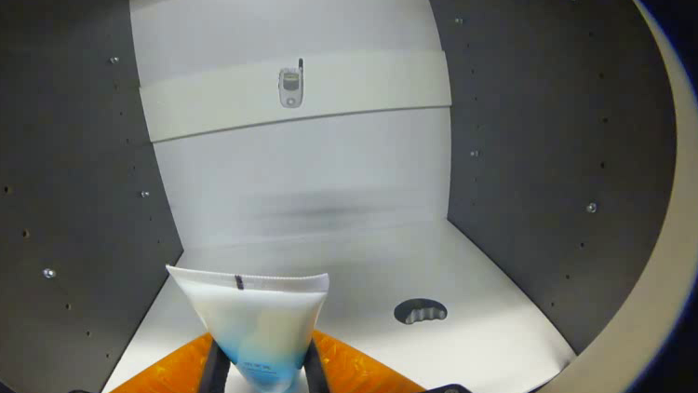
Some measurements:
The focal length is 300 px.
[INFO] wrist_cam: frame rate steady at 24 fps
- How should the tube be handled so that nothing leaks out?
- Grip it gently and avoid squeezing it hard.
- What is the depth value of the pale back panel seen at (299, 171)?
- 32.3 centimeters
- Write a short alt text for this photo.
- A gripper with orange fingers holds a white and blue tube inside a pale compartment with dark side walls.
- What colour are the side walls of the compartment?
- Dark grey
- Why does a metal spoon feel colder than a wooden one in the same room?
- Metal conducts heat away from your hand faster than wood does.
- Relative to the camera, is the spot at pixel (444, 88) farther off than the spot at pixel (140, 125)?
- yes
- Is the small phone-shaped sticker seen at (290, 86) or the white cabinet floor seen at (485, 340) the nearer one?
- the white cabinet floor
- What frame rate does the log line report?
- 24 fps
- Which object lies further away from the lens, the spot at pixel (73, 140) or the dark cut-out seen at (421, 311)?
- the dark cut-out seen at (421, 311)
